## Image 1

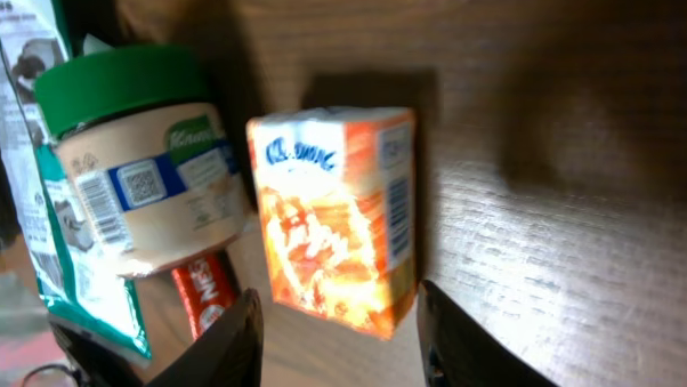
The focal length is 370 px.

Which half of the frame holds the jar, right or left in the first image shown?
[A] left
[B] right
A
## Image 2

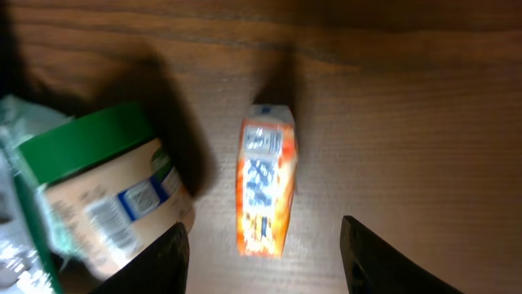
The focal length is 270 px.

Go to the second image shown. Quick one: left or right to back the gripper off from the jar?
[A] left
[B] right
B
